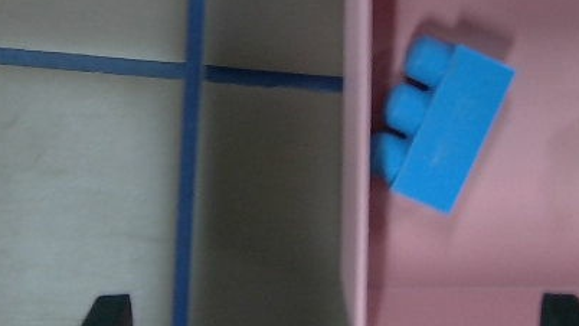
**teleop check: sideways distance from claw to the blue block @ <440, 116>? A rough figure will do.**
0.07 metres right.

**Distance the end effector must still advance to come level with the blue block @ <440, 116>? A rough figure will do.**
0.23 metres.

